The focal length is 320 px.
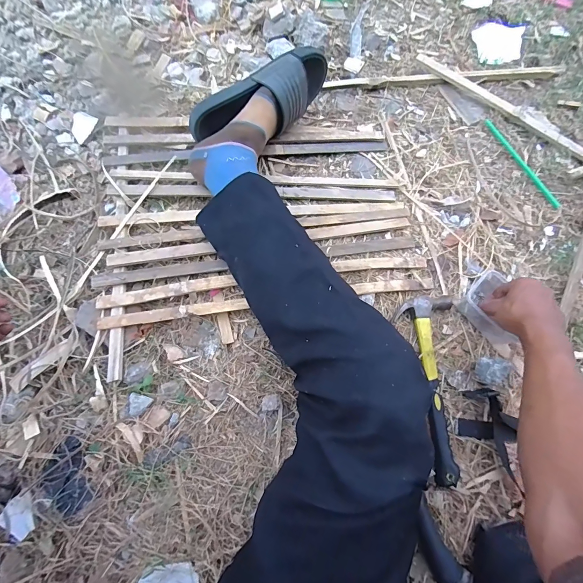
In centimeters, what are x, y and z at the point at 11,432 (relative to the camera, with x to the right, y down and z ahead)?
(-39.1, 19.7, 44.3)

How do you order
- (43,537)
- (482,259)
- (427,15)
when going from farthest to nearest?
(427,15)
(482,259)
(43,537)

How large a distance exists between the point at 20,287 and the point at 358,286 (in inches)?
20.87

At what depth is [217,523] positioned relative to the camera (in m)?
0.42

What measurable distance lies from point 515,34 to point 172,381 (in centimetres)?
98.3

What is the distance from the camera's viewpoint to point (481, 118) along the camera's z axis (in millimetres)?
622

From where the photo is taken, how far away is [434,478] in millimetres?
450

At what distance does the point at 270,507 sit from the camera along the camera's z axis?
13.35 inches

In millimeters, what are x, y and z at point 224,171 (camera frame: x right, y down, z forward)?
(-103, -184, 484)

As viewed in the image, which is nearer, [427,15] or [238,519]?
[238,519]

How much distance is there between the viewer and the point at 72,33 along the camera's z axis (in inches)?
25.45

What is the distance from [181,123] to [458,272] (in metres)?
0.57

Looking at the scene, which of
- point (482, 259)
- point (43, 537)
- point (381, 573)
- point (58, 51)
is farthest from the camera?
point (58, 51)

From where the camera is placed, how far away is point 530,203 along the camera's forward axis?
57.2 cm

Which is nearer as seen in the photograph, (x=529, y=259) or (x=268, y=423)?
(x=268, y=423)

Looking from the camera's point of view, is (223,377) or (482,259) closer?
(223,377)

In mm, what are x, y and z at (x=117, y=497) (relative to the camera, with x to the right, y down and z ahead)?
(-238, 282, 432)

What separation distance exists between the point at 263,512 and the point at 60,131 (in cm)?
72.1

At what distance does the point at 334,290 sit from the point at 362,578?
0.28m

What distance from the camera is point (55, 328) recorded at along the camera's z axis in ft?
1.55

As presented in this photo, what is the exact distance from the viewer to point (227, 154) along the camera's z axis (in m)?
0.49

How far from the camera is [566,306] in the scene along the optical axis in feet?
1.67

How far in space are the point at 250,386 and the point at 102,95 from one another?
619mm
